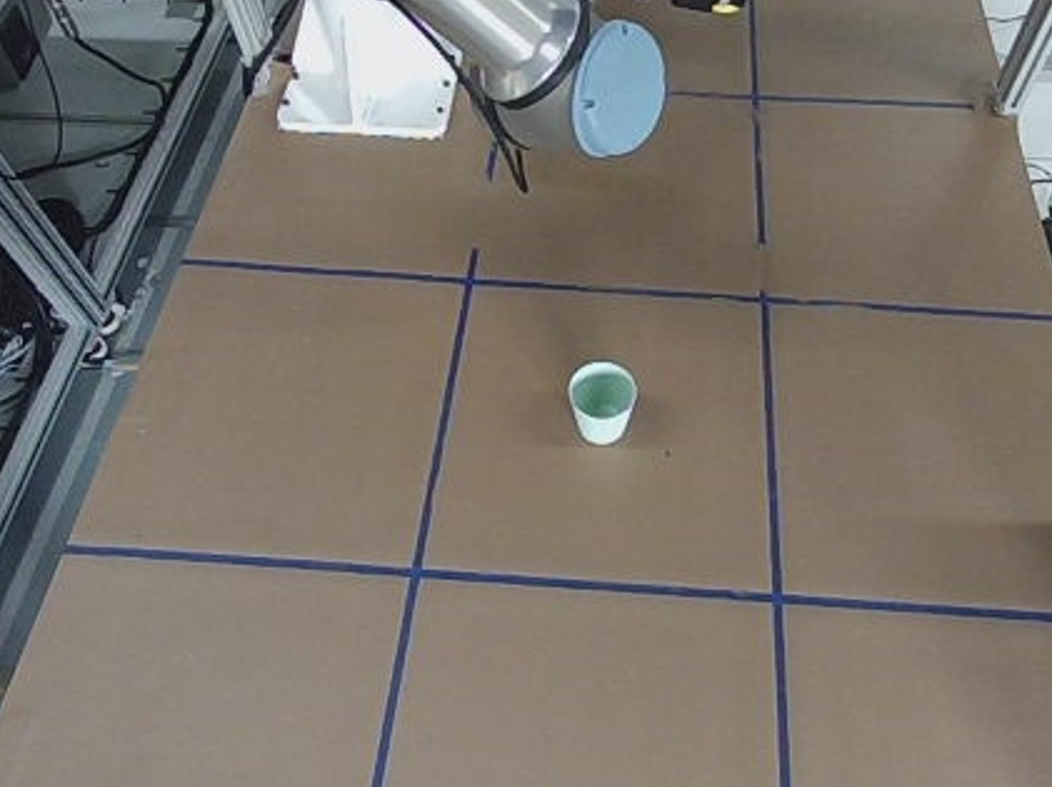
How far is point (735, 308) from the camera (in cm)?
123.0
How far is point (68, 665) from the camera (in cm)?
96.6
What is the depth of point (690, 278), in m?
1.26
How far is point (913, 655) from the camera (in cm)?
97.1
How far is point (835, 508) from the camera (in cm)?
106.4
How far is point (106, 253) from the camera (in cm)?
217.9
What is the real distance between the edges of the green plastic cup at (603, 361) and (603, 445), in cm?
10.2
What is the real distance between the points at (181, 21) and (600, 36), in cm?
232.8
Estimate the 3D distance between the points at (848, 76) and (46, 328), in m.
1.77
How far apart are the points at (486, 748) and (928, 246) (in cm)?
86.8
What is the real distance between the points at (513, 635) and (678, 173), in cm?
70.6
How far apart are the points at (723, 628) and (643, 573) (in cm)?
10.3
